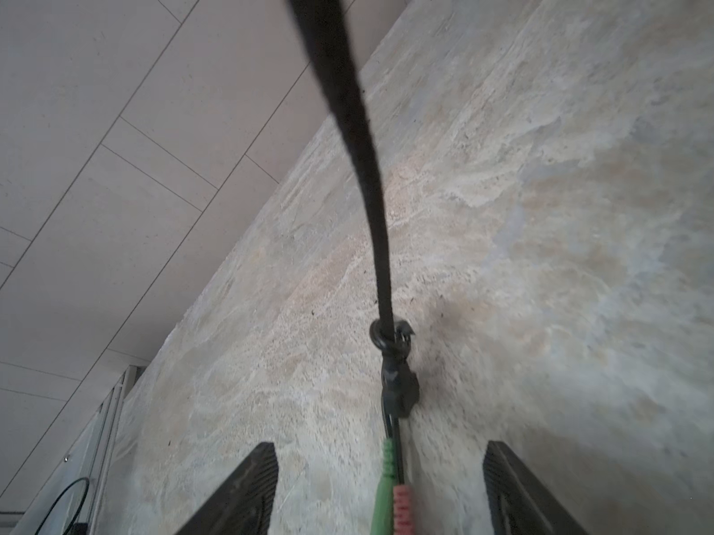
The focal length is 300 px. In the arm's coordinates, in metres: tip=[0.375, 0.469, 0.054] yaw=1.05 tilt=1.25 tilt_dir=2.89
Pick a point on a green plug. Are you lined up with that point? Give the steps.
Green plug: pixel (385, 486)
Going straight down, the gripper lands at: (426, 475)
Offset right in the picture ≈ -0.015 m
Offset up in the picture ≈ -0.003 m
Picture right, in the arm's axes = (cos(yaw), sin(yaw)) = (cos(1.05), sin(1.05)) = (0.498, 0.867)
Picture up, in the arm's axes = (-sin(yaw), cos(yaw)) = (-0.867, 0.498)
Move = offset right × picture right + offset up × picture up = -0.015 × (0.498, 0.867) + (-0.003) × (-0.867, 0.498) = (-0.005, -0.014) m
Goal = tip + move = (0.375, 0.469) + (-0.005, -0.014) = (0.370, 0.455) m
Length of the move = √((-0.005)² + (-0.014)²) = 0.015 m
Lined up (within 0.02 m)? 0.015 < 0.02, so yes
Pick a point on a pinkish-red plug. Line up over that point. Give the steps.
Pinkish-red plug: pixel (401, 509)
Going straight down, the gripper lands at: (426, 475)
Offset right in the picture ≈ -0.007 m
Offset up in the picture ≈ -0.010 m
Picture right, in the arm's axes = (cos(yaw), sin(yaw)) = (cos(1.05), sin(1.05)) = (0.498, 0.867)
Picture up, in the arm's axes = (-sin(yaw), cos(yaw)) = (-0.867, 0.498)
Move = offset right × picture right + offset up × picture up = -0.007 × (0.498, 0.867) + (-0.010) × (-0.867, 0.498) = (0.005, -0.011) m
Goal = tip + move = (0.375, 0.469) + (0.005, -0.011) = (0.380, 0.458) m
Length of the move = √(0.005² + (-0.011)²) = 0.012 m
Lined up already (within 0.02 m)? 0.012 < 0.02, so yes
